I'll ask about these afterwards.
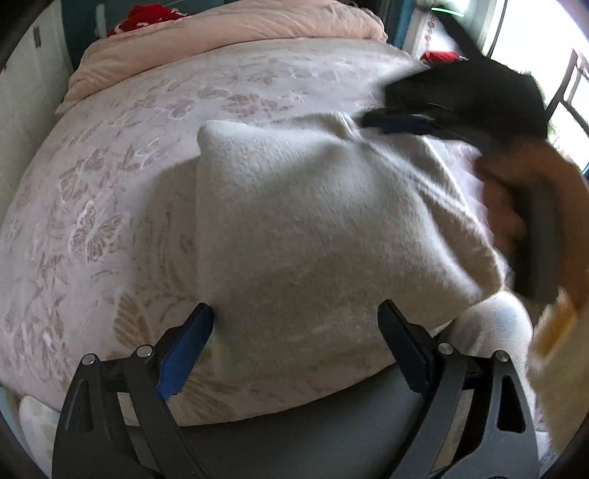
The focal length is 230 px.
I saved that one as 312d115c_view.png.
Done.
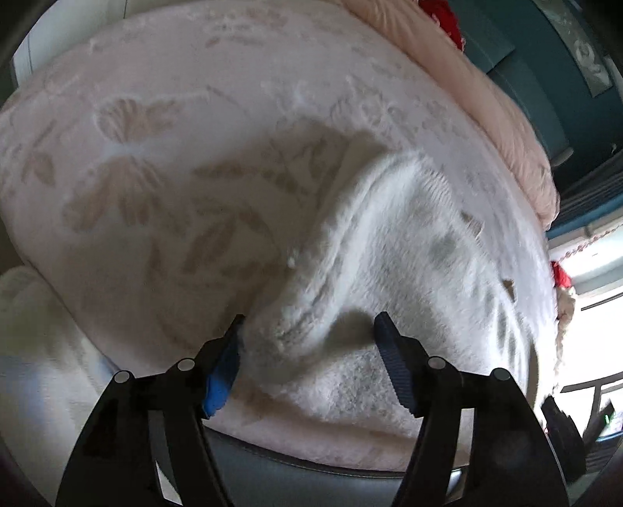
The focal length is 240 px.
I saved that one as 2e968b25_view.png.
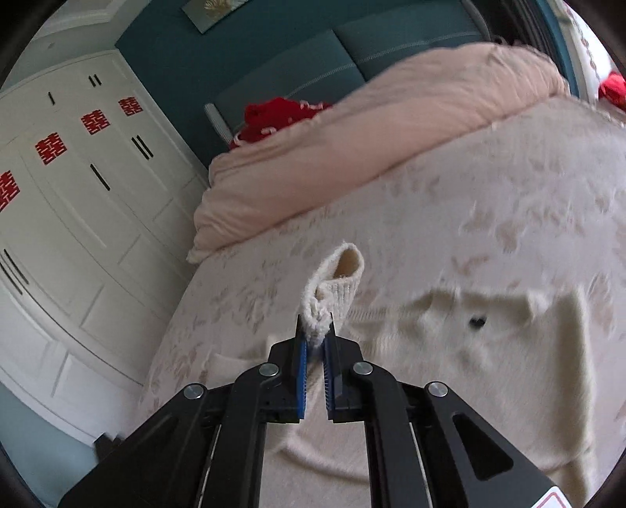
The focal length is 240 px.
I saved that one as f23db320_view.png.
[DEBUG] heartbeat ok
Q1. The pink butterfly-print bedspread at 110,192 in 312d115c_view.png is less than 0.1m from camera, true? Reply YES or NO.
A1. NO

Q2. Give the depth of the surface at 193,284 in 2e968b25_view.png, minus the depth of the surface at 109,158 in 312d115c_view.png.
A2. -0.160m

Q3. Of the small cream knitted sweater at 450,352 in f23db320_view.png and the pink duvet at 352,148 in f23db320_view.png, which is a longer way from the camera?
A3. the pink duvet

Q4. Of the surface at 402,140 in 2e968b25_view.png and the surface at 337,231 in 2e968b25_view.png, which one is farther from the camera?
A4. the surface at 402,140 in 2e968b25_view.png

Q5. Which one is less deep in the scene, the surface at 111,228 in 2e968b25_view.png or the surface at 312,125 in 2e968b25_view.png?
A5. the surface at 111,228 in 2e968b25_view.png

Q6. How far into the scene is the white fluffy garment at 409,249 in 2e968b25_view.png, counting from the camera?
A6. 0.158m

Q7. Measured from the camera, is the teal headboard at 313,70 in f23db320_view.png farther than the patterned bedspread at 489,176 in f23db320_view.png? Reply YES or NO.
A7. YES

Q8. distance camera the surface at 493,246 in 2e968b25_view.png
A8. 0.330m

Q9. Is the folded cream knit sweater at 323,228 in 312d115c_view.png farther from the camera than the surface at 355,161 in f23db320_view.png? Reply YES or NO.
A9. NO

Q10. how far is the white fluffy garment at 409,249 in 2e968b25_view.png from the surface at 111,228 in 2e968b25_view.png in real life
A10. 0.187m

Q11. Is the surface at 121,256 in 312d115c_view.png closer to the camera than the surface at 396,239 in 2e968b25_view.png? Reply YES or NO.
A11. NO

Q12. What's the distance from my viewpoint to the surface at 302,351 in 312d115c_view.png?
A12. 0.116m

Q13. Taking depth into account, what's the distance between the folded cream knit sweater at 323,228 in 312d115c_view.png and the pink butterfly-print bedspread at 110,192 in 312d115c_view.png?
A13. 0.295m

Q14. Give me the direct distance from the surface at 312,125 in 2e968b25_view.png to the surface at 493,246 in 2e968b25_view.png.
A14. 0.363m

